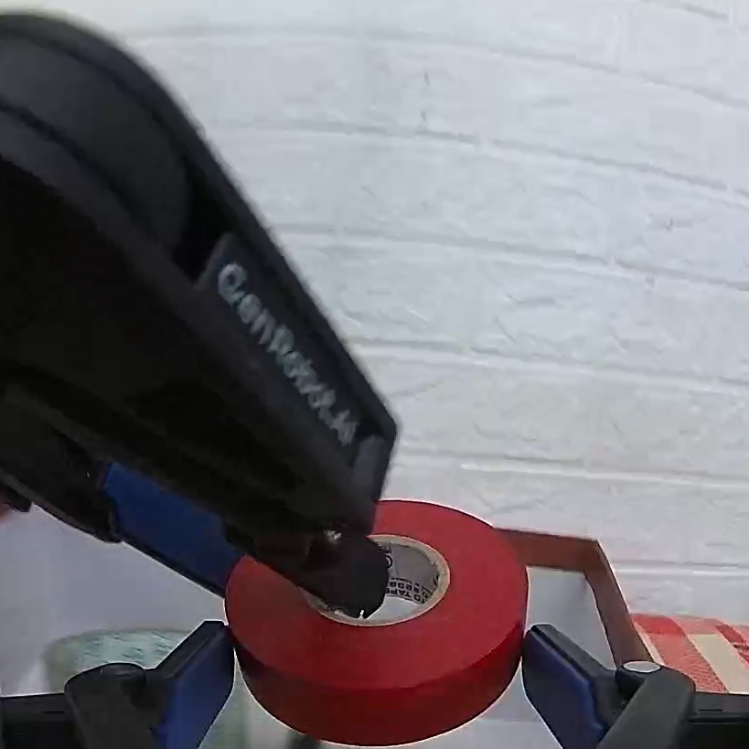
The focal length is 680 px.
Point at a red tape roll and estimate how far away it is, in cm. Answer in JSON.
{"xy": [337, 679], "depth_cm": 11.7}
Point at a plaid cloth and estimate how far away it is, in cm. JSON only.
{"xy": [719, 655], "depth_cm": 40.0}
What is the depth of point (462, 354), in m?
0.476
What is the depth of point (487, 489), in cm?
50.1
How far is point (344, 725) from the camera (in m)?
0.121
